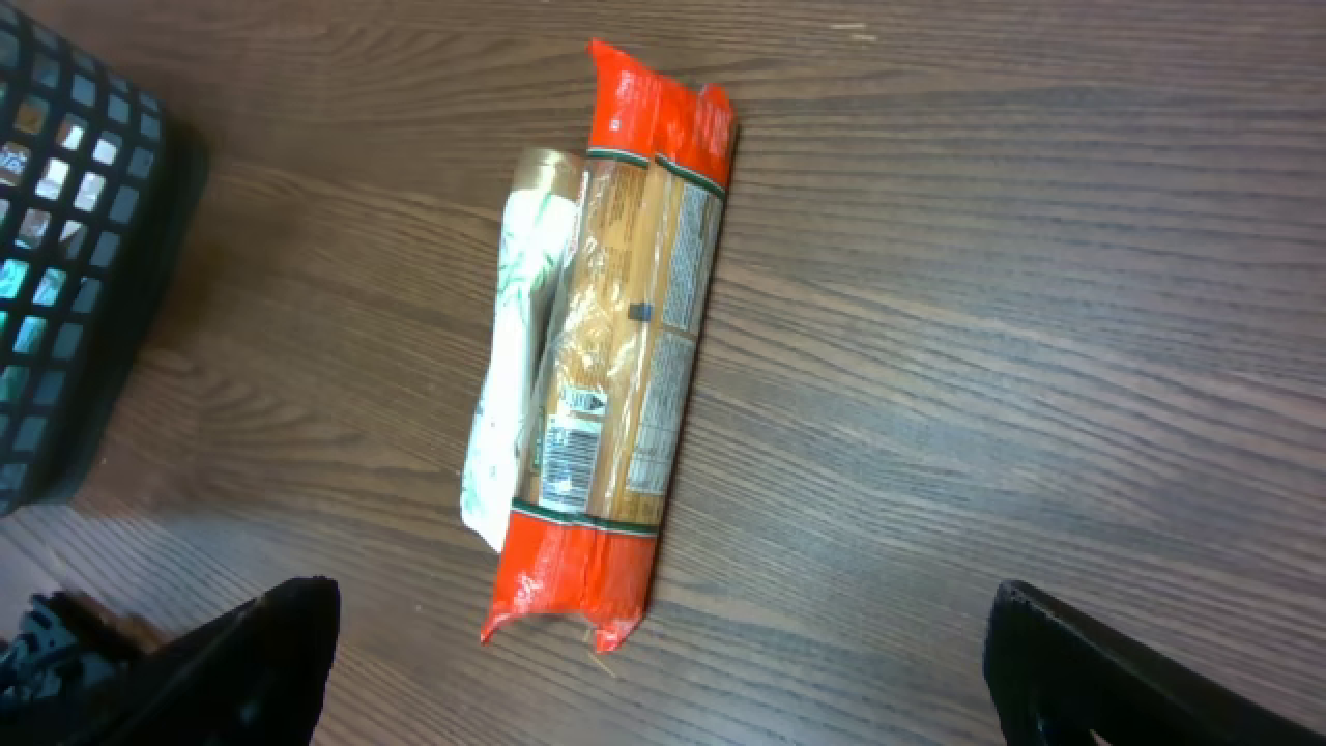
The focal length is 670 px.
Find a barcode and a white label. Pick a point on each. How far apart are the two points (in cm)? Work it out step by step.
Barcode: at (572, 434), depth ≈ 32.2 cm
White label: at (674, 349), depth ≈ 34.6 cm
Offset across the image ≈ 6.4 cm
Depth offset = 34.6 - 32.2 = 2.4 cm
Total distance = √(offset across the image² + depth offset²) = √(6.4² + 2.4²) = 6.8 cm
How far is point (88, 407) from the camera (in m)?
0.525
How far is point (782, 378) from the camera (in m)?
0.346
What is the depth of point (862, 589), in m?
0.314
